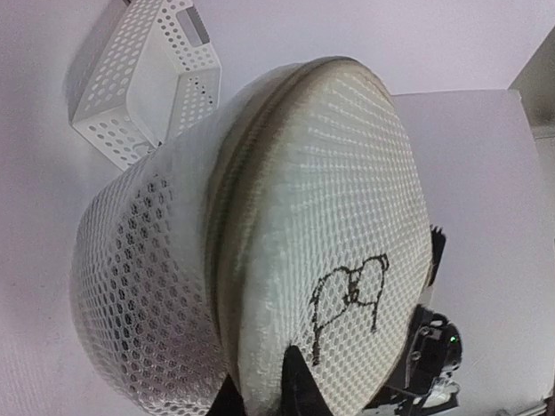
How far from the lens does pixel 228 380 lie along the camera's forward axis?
0.069 m

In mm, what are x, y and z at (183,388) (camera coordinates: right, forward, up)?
(-35, 96, -68)

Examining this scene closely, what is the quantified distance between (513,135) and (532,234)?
312 mm

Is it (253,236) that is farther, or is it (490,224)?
(490,224)

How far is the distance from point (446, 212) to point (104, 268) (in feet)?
2.746

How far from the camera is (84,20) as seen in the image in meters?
0.257

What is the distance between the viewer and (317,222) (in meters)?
0.090

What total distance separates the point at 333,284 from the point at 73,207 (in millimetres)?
267

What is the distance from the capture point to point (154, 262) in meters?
0.098

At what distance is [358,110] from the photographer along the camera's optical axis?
107 mm

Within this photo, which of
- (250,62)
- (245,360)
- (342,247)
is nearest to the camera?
(245,360)

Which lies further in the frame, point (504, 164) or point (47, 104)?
point (504, 164)

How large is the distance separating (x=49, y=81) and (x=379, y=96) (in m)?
0.290

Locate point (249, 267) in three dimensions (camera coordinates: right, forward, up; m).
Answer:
(-0.006, 0.069, -0.014)

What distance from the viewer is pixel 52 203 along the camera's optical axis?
0.224 meters

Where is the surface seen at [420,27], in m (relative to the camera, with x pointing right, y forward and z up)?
(0.315, 0.534, 0.395)

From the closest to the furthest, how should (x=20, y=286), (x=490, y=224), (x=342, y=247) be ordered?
(x=342, y=247), (x=20, y=286), (x=490, y=224)

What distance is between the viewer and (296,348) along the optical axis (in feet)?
0.254

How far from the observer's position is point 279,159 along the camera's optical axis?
0.246 feet

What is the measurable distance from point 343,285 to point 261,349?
1.79 inches

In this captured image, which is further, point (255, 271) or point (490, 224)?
point (490, 224)

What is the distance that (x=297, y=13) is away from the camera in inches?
19.50

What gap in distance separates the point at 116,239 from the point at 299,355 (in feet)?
0.267
